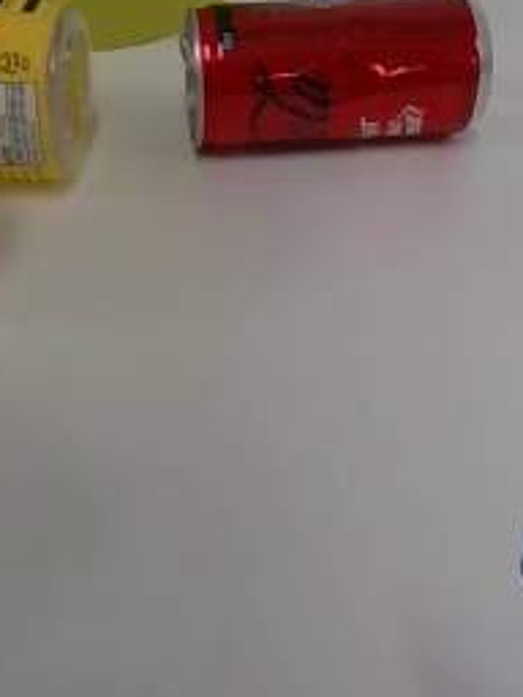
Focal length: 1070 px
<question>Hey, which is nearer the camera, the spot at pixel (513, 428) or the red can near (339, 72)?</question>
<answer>The spot at pixel (513, 428)</answer>
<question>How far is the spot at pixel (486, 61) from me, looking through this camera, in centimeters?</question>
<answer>37.8cm</answer>
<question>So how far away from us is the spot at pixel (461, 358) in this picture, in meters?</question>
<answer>0.306m</answer>
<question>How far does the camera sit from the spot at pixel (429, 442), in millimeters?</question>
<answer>280mm</answer>
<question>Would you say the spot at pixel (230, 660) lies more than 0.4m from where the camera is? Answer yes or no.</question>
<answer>No</answer>
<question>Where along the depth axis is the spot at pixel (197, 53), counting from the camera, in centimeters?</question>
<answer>36.3cm</answer>
